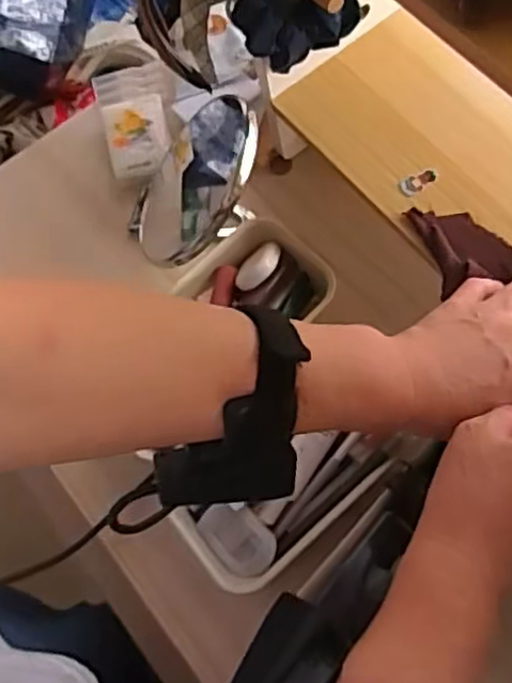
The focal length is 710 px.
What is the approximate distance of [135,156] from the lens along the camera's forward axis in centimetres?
63.8

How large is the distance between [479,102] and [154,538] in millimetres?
422

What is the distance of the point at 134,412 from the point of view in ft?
0.990

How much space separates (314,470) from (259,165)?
0.936 feet

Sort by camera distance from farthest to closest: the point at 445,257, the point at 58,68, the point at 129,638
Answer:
the point at 58,68 > the point at 129,638 > the point at 445,257

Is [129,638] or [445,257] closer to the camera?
[445,257]

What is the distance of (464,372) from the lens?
1.247 feet

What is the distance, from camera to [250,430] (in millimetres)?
365

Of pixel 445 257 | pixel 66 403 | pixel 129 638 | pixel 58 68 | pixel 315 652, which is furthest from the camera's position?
pixel 58 68

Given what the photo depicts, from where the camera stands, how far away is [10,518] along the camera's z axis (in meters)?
0.710

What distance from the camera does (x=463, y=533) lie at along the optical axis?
321 millimetres

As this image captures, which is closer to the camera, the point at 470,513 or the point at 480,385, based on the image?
the point at 470,513

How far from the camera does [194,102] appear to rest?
0.632 m

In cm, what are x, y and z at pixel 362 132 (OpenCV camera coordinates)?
(8.4, -16.5, 53.6)

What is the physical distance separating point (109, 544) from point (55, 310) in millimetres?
334

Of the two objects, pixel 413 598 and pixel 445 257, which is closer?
pixel 413 598

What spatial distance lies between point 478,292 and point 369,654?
22.6cm

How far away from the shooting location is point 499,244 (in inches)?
19.38

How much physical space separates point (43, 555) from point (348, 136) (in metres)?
0.464

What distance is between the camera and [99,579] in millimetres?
687

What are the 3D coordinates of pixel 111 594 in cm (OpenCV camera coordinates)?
(-12.2, 21.7, 68.0)

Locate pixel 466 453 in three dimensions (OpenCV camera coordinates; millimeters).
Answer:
(103, 54, 345)

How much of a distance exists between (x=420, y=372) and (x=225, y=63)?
0.393 m
